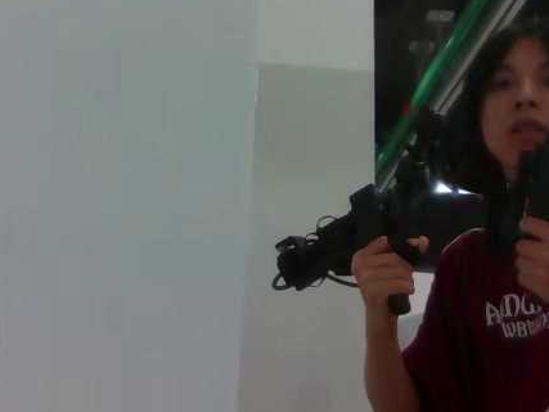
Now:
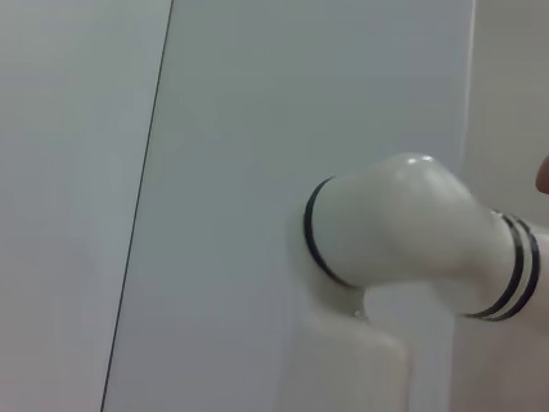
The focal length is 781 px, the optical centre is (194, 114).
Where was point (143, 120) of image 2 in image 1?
out of view
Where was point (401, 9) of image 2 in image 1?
[179, 123]
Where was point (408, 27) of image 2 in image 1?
[185, 144]
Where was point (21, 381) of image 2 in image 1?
out of view
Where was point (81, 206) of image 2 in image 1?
out of view
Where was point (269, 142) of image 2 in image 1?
[20, 275]
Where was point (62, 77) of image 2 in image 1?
out of view
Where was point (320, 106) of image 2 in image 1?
[85, 231]
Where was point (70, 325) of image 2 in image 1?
out of view
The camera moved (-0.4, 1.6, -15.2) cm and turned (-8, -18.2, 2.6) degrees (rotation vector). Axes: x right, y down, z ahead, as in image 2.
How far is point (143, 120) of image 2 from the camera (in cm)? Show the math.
Match in image 1: out of view, so can't triangulate
Estimated depth ≈ 101.2 cm
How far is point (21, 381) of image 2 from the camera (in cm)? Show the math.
Match in image 1: out of view, so can't triangulate
Estimated depth ≈ 77.1 cm
